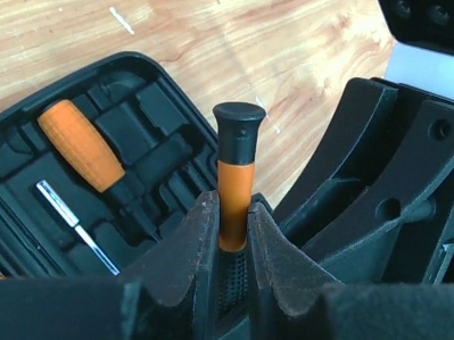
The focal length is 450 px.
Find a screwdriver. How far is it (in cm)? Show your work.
Pixel: (65, 126)
Edges: (90, 184), (119, 161)
Size in pixels = sqrt((119 - 90)**2 + (184 - 161)**2) = 37 px
Real size ~ 2.3 cm
Distance = focal length * real size / size in pixels = 450 * 2.3 / 37 = 28.0 cm
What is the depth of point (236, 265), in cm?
15.2
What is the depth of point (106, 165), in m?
0.28
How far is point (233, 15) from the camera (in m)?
0.43
